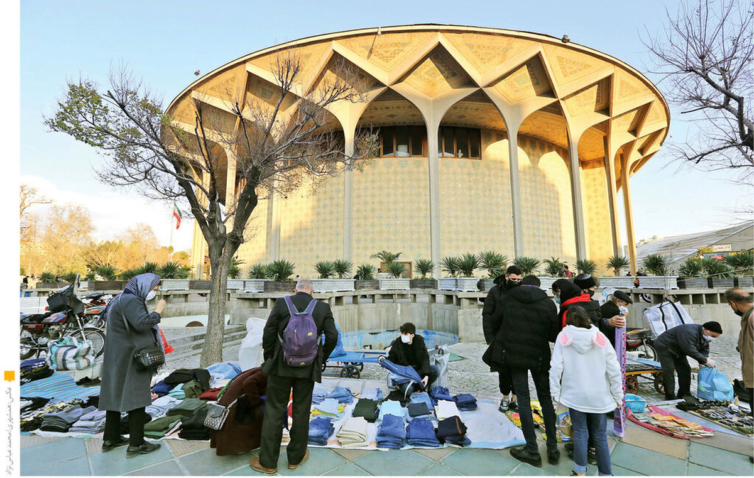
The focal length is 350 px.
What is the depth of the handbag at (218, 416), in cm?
283.8
